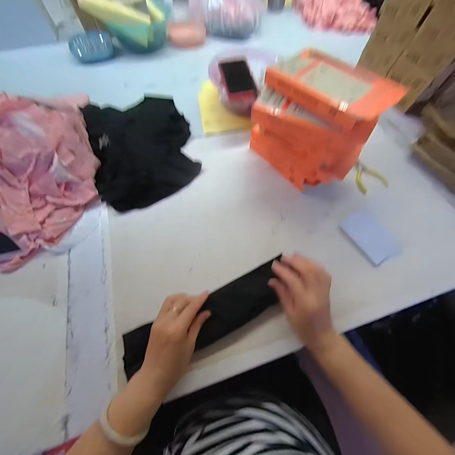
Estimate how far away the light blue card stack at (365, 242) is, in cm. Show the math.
Endpoints: (349, 214), (390, 258)
Real size ≈ 13.2 cm
Size in pixels = √((390 − 349)² + (258 − 214)²) = 60 px
Focal length ≈ 200 px
Distance = focal length × real size / size in pixels = 200 × 13.2 / 60 = 44.0 cm
